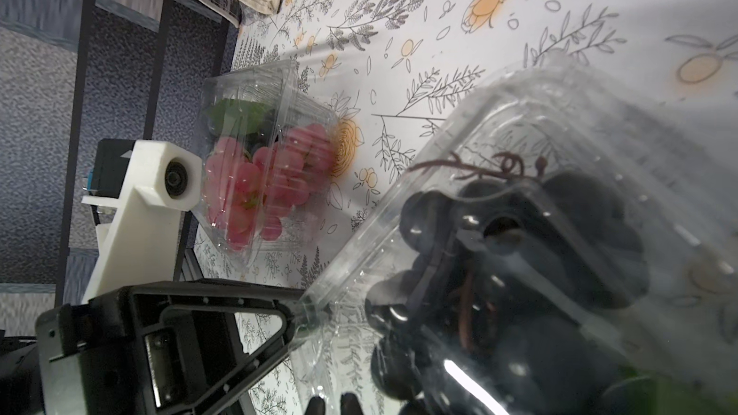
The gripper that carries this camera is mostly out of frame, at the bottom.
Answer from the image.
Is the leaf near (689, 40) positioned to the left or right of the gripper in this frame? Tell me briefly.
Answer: Going by the photo, right.
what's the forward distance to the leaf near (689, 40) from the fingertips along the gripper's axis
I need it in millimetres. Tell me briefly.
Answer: The leaf near (689, 40): 51 millimetres.
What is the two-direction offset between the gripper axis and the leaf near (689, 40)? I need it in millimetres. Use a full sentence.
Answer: It's 111 millimetres to the right and 94 millimetres up in the gripper's frame.
